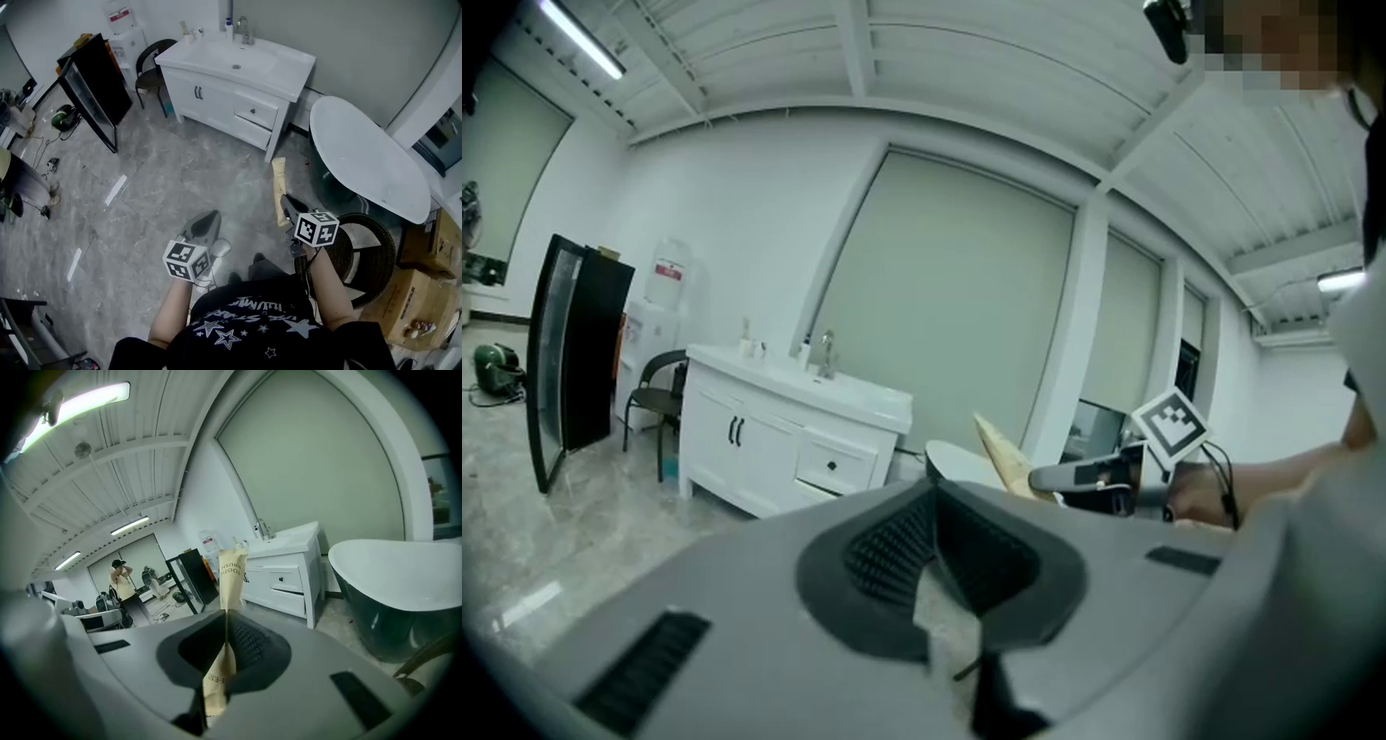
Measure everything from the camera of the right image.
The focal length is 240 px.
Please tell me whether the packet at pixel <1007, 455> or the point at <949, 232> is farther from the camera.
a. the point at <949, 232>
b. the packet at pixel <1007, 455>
a
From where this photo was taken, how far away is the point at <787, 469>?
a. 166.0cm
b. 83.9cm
b
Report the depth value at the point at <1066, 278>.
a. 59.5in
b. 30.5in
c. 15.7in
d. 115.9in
a
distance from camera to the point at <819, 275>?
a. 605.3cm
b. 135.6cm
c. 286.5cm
b
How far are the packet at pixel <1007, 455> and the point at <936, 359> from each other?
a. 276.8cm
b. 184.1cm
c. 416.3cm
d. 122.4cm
d
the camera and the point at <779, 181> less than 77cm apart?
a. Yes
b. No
b
